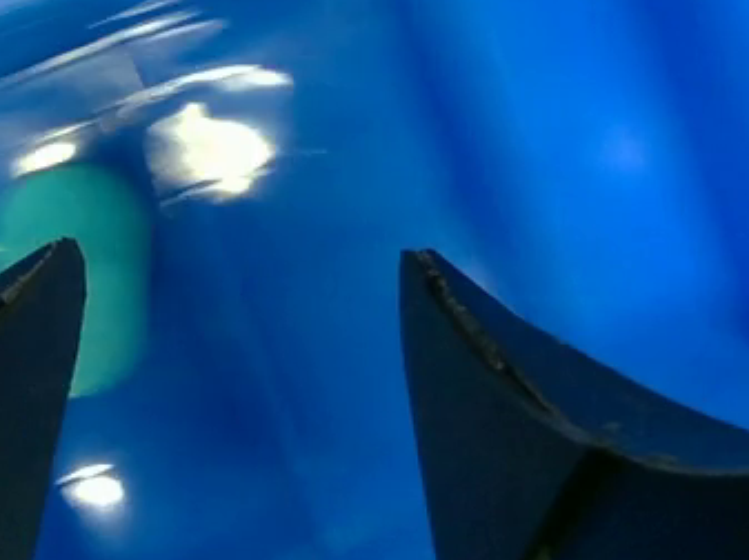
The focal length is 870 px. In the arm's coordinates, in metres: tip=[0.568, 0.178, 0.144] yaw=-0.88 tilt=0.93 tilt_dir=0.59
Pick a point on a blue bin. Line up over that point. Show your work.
Blue bin: pixel (676, 65)
Where the gripper would land: (199, 233)
Error right in the image ≈ 0.152 m
Error up in the image ≈ 0.056 m
Image right, in the arm's axes = (cos(yaw), sin(yaw)) = (cos(-0.88), sin(-0.88)) = (0.637, -0.771)
Image up, in the arm's axes = (-sin(yaw), cos(yaw)) = (0.771, 0.637)
Move = error right × image right + error up × image up = 0.152 × (0.637, -0.771) + 0.056 × (0.771, 0.637) = (0.140, -0.082) m
Goal = tip + move = (0.568, 0.178) + (0.140, -0.082) = (0.708, 0.096) m
Distance to move = √(0.140² + (-0.082)²) = 0.162 m
Lined up before the move (within 0.02 m)? 0.162 ≥ 0.02, so no
